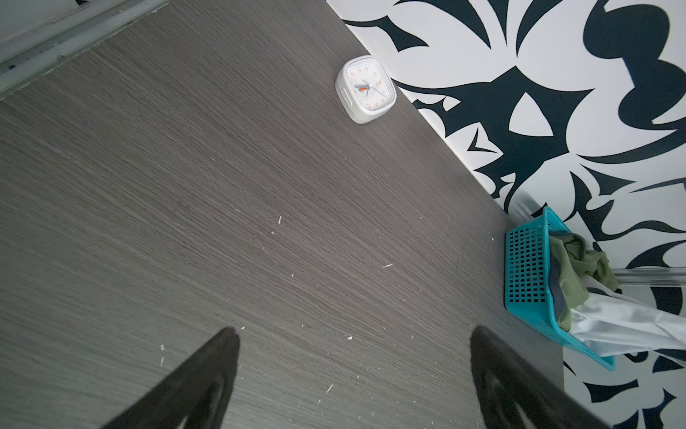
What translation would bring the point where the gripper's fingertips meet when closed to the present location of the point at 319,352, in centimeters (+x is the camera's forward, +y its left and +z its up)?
(20.6, 3.6, -11.9)

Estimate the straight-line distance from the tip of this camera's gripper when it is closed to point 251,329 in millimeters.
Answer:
216

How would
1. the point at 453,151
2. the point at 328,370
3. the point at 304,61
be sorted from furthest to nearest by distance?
the point at 453,151, the point at 304,61, the point at 328,370

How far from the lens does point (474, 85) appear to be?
0.485m

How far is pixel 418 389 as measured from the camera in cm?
37.1

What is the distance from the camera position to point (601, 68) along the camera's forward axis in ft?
1.303

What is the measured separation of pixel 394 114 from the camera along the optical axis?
487 mm

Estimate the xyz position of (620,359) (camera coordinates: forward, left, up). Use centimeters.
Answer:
(63.1, -71.6, -37.7)

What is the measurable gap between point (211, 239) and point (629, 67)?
25.99 inches

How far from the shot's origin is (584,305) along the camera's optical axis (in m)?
0.509

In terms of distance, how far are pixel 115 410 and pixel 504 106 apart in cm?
69.2

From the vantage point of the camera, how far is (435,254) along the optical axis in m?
0.464

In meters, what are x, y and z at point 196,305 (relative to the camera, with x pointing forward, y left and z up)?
(0.243, 0.155, -0.093)

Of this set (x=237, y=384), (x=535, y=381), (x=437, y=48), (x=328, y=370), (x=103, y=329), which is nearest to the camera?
(x=535, y=381)

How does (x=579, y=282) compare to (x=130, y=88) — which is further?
(x=579, y=282)

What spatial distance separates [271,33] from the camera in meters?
0.370

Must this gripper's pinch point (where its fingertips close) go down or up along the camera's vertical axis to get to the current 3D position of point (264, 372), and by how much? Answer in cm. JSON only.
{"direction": "down", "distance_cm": 11.9}

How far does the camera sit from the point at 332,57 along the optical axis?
431mm

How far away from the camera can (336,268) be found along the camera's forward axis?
1.114 feet

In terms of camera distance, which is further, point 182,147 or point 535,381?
point 182,147

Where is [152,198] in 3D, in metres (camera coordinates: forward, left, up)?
(0.243, 0.200, 0.009)

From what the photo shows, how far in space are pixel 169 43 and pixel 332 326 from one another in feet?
1.257

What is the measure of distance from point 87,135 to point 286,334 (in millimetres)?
274

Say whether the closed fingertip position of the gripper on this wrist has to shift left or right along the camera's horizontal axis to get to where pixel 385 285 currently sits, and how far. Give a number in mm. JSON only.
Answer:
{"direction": "right", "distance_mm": 60}

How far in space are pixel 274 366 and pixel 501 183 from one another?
655 millimetres

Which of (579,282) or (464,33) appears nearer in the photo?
(464,33)

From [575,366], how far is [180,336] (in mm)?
974
